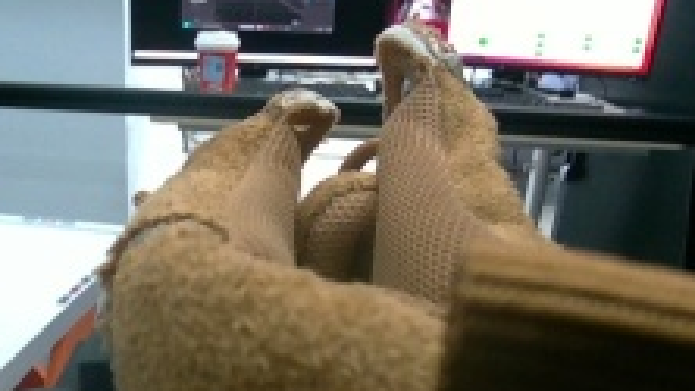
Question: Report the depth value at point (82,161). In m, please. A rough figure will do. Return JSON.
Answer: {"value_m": 1.7}

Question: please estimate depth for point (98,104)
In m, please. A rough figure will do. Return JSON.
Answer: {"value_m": 1.1}

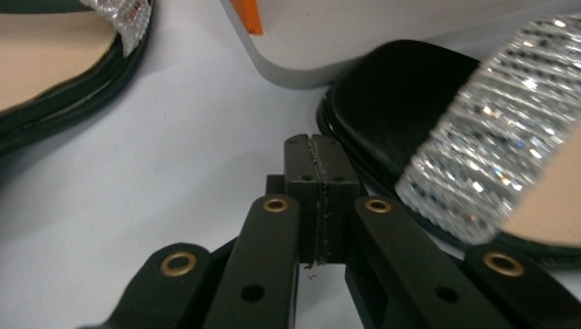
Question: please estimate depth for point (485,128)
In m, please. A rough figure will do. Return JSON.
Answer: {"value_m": 0.1}

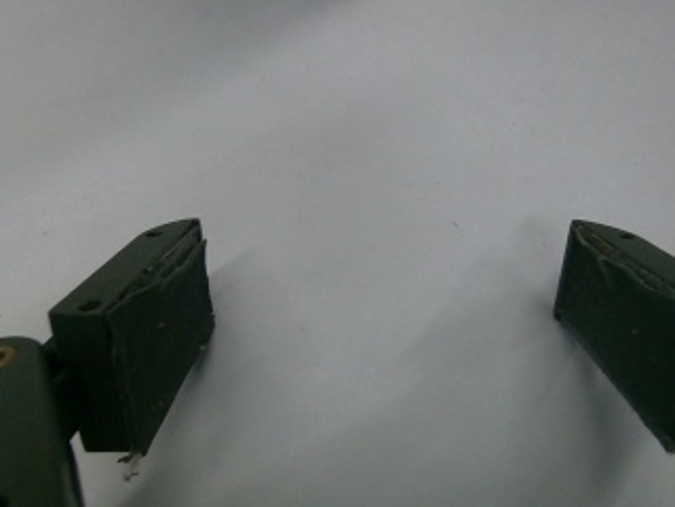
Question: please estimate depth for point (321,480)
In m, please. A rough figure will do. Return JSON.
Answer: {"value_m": 0.1}

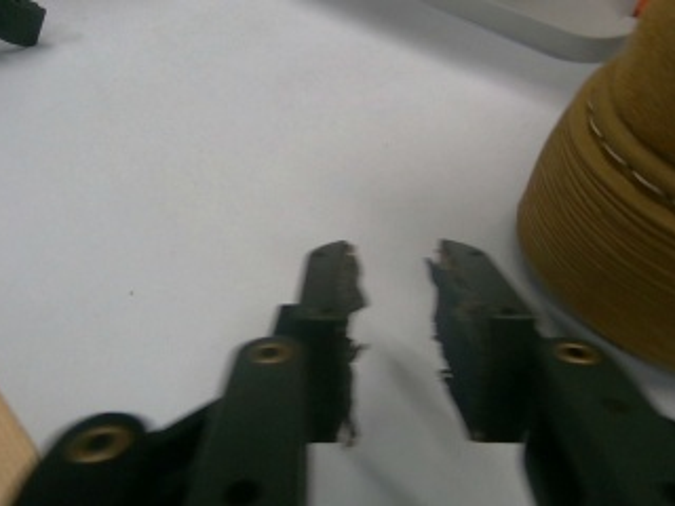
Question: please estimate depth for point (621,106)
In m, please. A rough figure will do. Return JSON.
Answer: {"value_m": 0.1}

